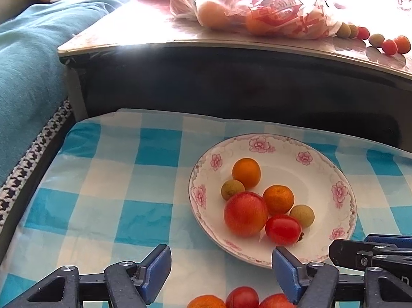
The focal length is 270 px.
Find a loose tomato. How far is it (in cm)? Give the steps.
Pixel: (242, 301)
Endpoints: (226, 306), (259, 299)
Span in pixels = √((259 − 226)² + (306 − 299)²) = 34 px
Real span ≈ 2.8 cm
Depth = focal length × real span ÷ span in pixels = 270 × 2.8 ÷ 34 = 22.2 cm
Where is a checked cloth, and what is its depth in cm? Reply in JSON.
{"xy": [109, 197], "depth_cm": 29.0}
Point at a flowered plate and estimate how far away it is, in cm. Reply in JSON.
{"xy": [328, 161], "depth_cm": 31.9}
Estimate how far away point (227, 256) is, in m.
0.263
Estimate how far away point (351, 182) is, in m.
0.341
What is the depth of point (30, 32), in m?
0.290
